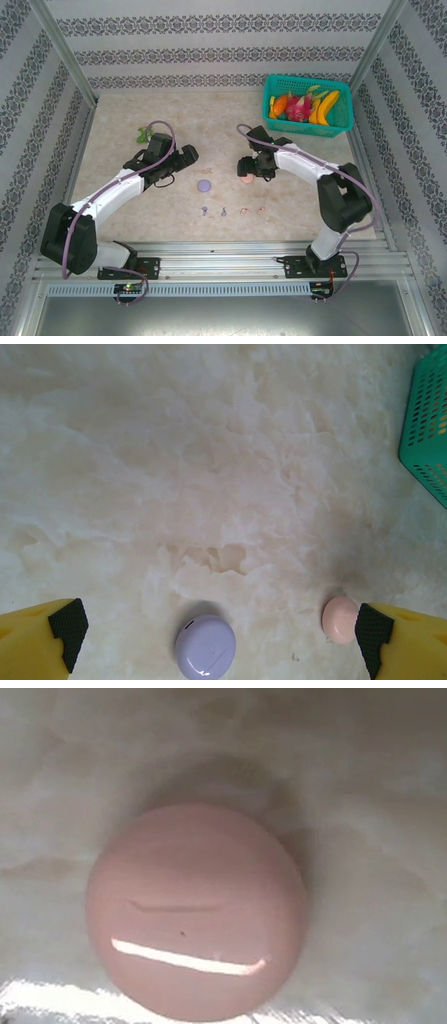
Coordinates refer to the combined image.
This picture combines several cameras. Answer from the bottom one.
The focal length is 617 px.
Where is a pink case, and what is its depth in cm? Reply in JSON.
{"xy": [197, 910], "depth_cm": 12.8}
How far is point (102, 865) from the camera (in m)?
0.135
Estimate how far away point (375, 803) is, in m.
0.135
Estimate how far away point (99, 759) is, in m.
0.146
